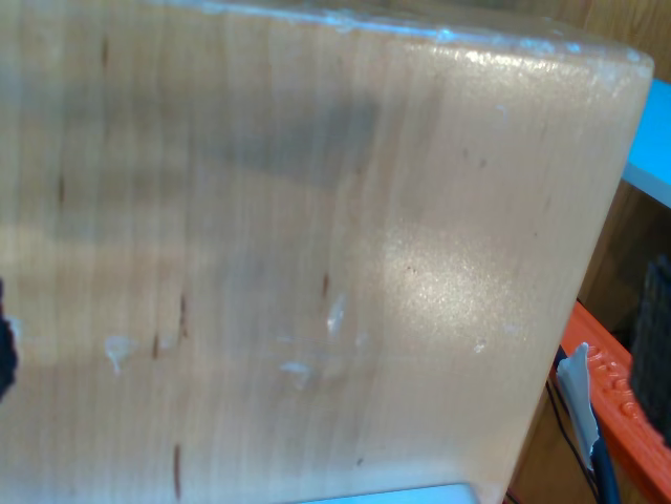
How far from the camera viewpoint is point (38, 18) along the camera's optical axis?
0.311ft

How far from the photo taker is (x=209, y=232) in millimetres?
118

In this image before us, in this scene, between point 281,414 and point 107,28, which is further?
point 281,414

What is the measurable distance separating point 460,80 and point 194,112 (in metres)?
0.05

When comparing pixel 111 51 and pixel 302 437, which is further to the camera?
pixel 302 437

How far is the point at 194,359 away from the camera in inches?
5.11

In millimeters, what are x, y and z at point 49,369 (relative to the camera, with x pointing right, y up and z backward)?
(-56, -23, -122)

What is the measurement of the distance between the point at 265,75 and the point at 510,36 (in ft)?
0.15

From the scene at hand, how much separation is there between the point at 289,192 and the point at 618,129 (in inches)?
2.69

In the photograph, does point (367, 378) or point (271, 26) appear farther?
point (367, 378)

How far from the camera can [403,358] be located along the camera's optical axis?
14.5 cm

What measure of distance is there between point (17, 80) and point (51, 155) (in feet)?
0.04

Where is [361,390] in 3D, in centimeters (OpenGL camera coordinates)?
(0.4, -3.2, -14.6)

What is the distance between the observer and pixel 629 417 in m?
0.23

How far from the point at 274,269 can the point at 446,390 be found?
5.5 centimetres

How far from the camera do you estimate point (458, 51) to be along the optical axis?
4.50 inches

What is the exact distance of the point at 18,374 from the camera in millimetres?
121

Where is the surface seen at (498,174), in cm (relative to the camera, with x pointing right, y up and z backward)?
(3.1, 1.5, -12.9)

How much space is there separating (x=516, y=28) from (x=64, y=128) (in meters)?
0.08

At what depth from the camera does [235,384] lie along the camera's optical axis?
0.14 metres

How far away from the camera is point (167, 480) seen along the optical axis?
5.60 inches
